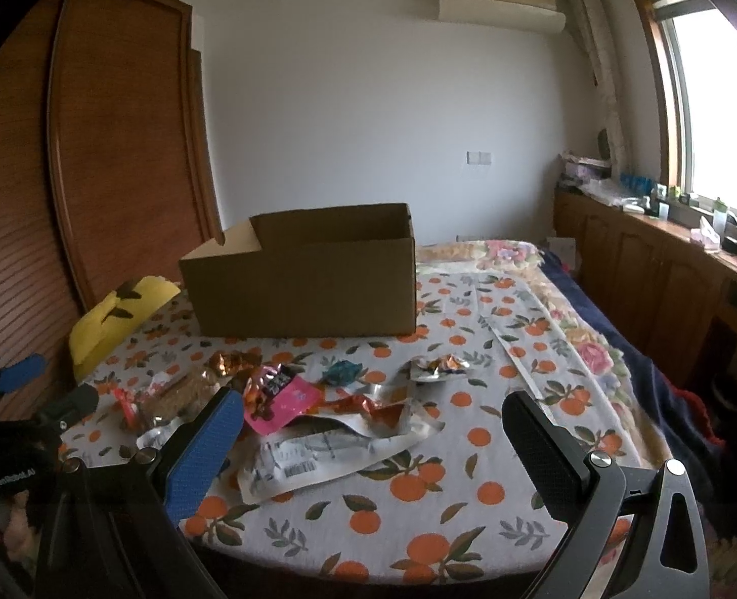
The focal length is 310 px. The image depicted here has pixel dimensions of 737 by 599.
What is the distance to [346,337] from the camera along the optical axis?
0.39 m

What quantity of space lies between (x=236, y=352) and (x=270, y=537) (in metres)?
0.26

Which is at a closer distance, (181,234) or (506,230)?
(181,234)

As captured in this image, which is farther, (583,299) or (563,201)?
(563,201)

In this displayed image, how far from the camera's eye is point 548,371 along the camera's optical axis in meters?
0.29

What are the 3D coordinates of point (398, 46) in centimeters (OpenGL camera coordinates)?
(19.2, 169.4, -157.6)

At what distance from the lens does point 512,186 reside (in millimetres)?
1932

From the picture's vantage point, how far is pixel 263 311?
1.252ft

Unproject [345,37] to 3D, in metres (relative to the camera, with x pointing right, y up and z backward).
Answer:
(-0.167, 1.789, -1.569)

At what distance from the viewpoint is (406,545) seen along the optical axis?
156 mm

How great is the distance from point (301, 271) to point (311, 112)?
77.97 inches

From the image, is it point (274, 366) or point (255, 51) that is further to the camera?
point (255, 51)

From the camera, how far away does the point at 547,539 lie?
13.7 centimetres

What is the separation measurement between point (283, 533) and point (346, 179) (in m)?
2.13

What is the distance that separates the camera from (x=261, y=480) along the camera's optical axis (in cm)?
19.5

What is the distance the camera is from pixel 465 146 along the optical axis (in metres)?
1.86

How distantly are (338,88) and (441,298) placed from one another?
195.0 centimetres

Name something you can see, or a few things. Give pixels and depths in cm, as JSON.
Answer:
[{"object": "floral blanket", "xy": [583, 330], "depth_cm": 74.0}, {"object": "pink packet", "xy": [286, 400], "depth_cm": 25.0}, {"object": "box", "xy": [305, 290], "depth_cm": 36.0}, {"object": "white pack", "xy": [310, 456], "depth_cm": 21.8}]
